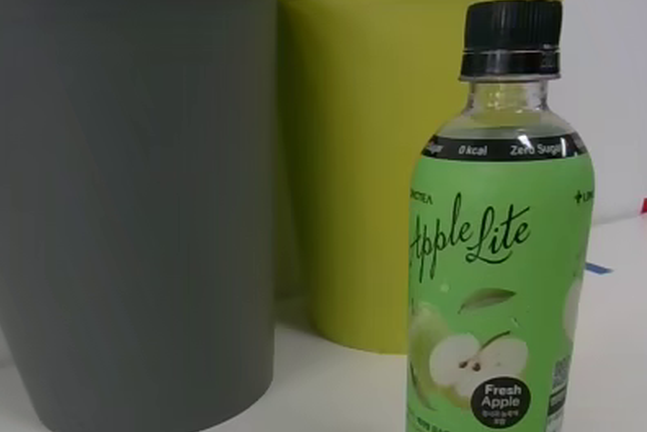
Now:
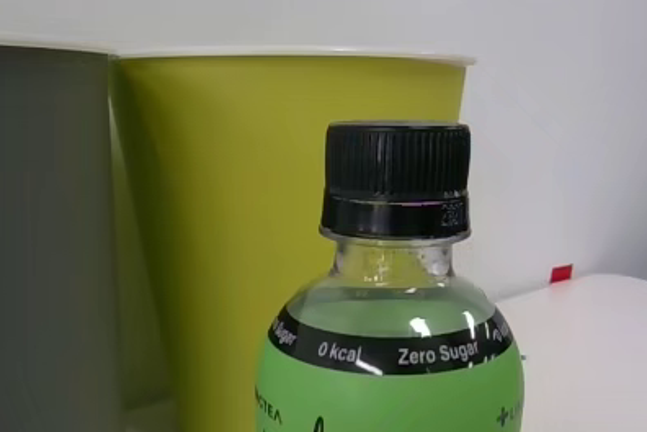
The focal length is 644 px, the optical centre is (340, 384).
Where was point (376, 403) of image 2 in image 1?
[496, 180]
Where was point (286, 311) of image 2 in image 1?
[435, 135]
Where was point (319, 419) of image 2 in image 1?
[458, 194]
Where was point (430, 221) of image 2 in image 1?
[533, 63]
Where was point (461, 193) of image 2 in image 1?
[555, 48]
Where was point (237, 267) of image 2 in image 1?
[368, 164]
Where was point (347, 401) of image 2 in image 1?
[477, 180]
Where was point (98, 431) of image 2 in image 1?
[261, 289]
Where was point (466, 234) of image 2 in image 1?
[557, 76]
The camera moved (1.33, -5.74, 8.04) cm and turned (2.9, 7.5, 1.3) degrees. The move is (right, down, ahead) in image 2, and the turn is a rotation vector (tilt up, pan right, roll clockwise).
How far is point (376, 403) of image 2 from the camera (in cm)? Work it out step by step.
In image 1: (496, 180)
Lens distortion: small
Without the rotation = (496, 180) rotated by (-2.9, -7.5, -1.3) degrees = (403, 217)
Disparity in y = 217 - 403 = -186 px
Pixels from centre = 217 - 384 = -167 px
Depth = (focal length × move down - pixels from centre × move ahead) / disparity = (644 × (-5.74) - (-167) × 8.04) / (-186) = (-3696.56 - (-1342.68)) / (-186) = -2353.88 / (-186) = 12.7 cm
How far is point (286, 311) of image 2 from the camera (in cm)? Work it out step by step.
In image 1: (435, 135)
Lens distortion: small
Without the rotation = (435, 135) rotated by (-2.9, -7.5, -1.3) degrees = (344, 173)
Disparity in y = 173 - 311 = -138 px
Pixels from centre = 173 - 384 = -211 px
Depth = (focal length × move down - pixels from centre × move ahead) / disparity = (644 × (-5.74) - (-211) × 8.04) / (-138) = (-3696.56 - (-1696.44)) / (-138) = -2000.12 / (-138) = 14.5 cm
